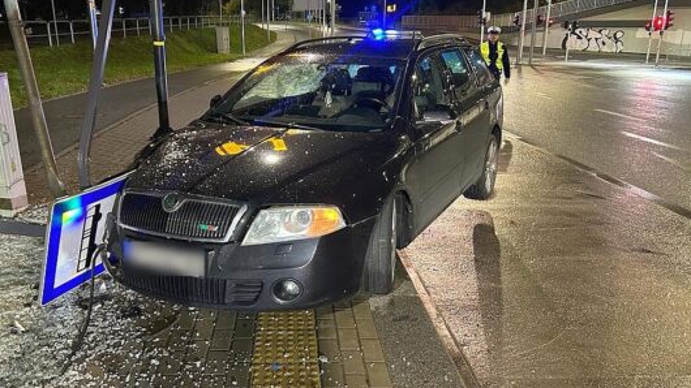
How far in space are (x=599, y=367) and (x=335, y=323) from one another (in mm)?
1556

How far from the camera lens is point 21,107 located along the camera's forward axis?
1358cm

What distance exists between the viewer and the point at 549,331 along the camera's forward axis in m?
4.06

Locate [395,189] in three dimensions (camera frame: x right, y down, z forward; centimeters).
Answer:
(32, -3, 410)

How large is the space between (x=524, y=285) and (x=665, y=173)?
4.80 metres

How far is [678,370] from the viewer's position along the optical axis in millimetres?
3589

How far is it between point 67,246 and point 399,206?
6.99 feet

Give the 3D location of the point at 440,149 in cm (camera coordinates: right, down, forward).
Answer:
(74, -35, 499)

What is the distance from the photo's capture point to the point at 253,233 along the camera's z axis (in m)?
3.47

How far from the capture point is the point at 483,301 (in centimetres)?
445

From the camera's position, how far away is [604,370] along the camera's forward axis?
3.59 meters

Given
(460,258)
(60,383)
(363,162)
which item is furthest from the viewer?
(460,258)

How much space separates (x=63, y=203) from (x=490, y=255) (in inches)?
131

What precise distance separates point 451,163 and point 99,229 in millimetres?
2830

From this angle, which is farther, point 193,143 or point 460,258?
point 460,258

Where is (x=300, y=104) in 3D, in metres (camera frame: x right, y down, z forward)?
(-0.35, -0.70, 4.98)

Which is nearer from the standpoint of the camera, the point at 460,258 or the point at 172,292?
the point at 172,292

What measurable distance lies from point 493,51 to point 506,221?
7.54 metres

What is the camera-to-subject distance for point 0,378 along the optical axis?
3.31 m

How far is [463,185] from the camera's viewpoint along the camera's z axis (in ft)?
19.2

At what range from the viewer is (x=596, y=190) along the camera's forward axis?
745 cm

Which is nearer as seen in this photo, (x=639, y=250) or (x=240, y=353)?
(x=240, y=353)

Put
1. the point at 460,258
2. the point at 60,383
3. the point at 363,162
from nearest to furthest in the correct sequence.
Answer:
the point at 60,383
the point at 363,162
the point at 460,258
